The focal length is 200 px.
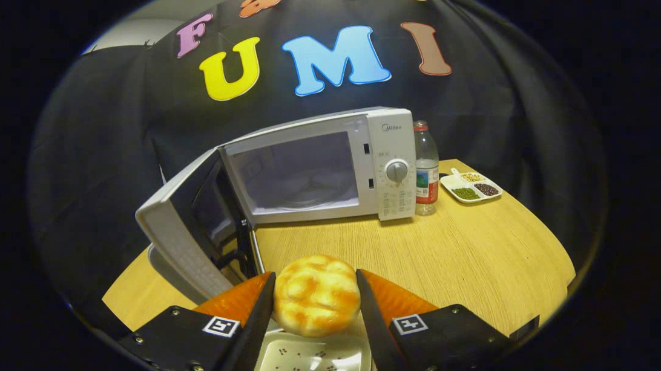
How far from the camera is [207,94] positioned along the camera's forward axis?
0.655 meters

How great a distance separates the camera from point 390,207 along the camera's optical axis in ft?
1.247

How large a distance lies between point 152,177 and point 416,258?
1148 mm

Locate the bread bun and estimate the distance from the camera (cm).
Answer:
[316, 295], 10.2 cm

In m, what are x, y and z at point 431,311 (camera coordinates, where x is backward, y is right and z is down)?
(-0.065, 0.049, 0.066)

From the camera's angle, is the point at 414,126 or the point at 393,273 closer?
the point at 393,273

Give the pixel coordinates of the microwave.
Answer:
[321,165]

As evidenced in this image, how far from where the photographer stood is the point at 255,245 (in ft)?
1.264

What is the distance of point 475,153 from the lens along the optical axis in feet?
2.005

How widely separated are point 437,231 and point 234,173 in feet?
1.473

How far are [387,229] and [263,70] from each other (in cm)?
75.0

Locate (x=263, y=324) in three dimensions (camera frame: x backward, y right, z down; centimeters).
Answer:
(-7.7, -3.5, 8.6)

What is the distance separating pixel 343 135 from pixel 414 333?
36.9cm

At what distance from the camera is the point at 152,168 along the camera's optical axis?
0.709 meters

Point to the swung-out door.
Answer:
(190, 225)

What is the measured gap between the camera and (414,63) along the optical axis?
1.700 ft

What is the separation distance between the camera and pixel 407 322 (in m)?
0.059

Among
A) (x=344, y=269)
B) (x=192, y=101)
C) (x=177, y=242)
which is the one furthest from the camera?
(x=192, y=101)

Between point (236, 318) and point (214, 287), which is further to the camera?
point (214, 287)

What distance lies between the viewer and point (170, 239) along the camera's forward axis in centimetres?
8.9
